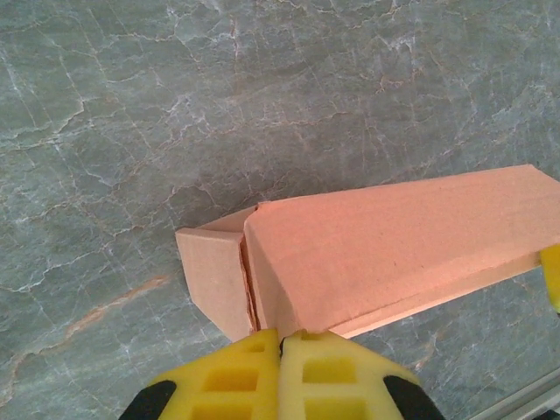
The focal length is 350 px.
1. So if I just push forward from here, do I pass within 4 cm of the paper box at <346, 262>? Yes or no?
yes
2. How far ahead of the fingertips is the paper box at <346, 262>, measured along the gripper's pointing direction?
Around 0.4 in to go.
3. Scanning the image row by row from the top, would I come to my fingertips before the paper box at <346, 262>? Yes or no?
No.
